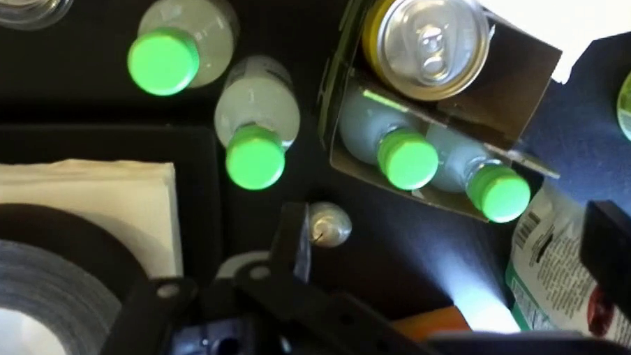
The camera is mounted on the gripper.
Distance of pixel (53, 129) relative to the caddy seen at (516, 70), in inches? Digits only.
11.6
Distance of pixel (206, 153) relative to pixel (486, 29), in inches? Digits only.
8.0
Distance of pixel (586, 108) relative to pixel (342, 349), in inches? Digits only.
16.1
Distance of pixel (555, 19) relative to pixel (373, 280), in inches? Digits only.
10.4
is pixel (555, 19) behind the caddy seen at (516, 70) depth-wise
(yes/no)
Yes
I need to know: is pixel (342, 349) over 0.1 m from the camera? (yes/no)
No
